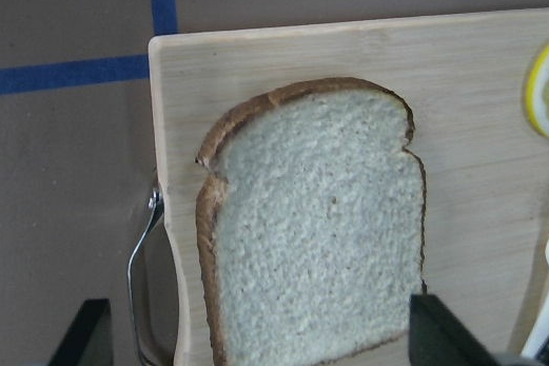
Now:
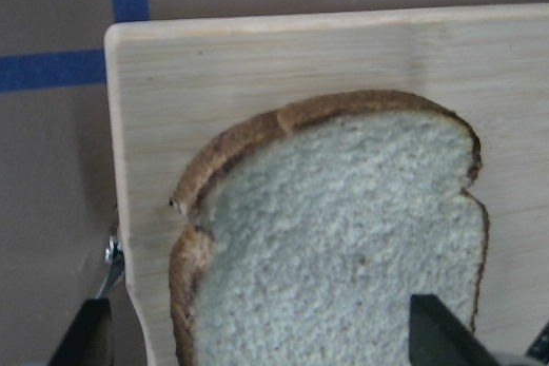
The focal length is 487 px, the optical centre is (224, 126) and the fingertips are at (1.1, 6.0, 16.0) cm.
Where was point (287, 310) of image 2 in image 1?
[281, 239]
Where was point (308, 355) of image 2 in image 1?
[298, 276]
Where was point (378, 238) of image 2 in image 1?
[344, 184]
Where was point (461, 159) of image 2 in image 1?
[400, 125]
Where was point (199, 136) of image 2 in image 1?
[215, 112]
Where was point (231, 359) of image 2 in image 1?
[242, 276]
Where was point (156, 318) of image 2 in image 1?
[186, 249]
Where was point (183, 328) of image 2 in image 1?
[208, 250]
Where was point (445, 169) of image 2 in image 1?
[389, 132]
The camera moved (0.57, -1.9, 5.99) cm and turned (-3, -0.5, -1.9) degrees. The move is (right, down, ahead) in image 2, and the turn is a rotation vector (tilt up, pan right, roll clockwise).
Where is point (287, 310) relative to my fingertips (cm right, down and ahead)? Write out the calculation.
Match in image 1: (281, 239)
Lens distortion: small
With the camera's turn undone = (281, 239) rotated by (3, 0.5, 1.9) degrees = (281, 214)
Parallax in y = 214 - 310 = -96 px
Pixels from centre = 214 - 126 = 88 px
Depth = (focal length · move down - pixels from centre · move ahead) / parallax = (487 · (-1.9) - 88 · 5.99) / (-96) = (-925.3 - 527.12) / (-96) = -1452.42 / (-96) = 15.1 cm
Right of the camera = (x - centre x) · depth / focal length = (287 - 224) · 15.1 / 487 = 2.0 cm
Down from the camera = (y - centre y) · depth / focal length = (310 - 126) · 15.1 / 487 = 5.7 cm
From the fingertips = (right, down, depth) - fingertips = (2.0, 5.7, 15.1) - (1.1, 6.0, 16.0) = (0.9, -0.3, -0.9) cm
Is that point where the fingertips would close? yes
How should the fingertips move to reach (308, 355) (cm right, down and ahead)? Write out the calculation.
Match in image 1: (298, 276)
Lens distortion: small
With the camera's turn undone = (298, 276) rotated by (3, 0.5, 1.9) degrees = (297, 251)
Parallax in y = 251 - 355 = -104 px
Pixels from centre = 251 - 126 = 125 px
Depth = (focal length · move down - pixels from centre · move ahead) / parallax = (487 · (-1.9) - 125 · 5.99) / (-104) = (-925.3 - 748.75) / (-104) = -1674.05 / (-104) = 16.1 cm
Right of the camera = (x - centre x) · depth / focal length = (308 - 224) · 16.1 / 487 = 2.8 cm
Down from the camera = (y - centre y) · depth / focal length = (355 - 126) · 16.1 / 487 = 7.6 cm
From the fingertips = (right, down, depth) - fingertips = (2.8, 7.6, 16.1) - (1.1, 6.0, 16.0) = (1.7, 1.6, 0.1) cm
Is that point where the fingertips would close? maybe
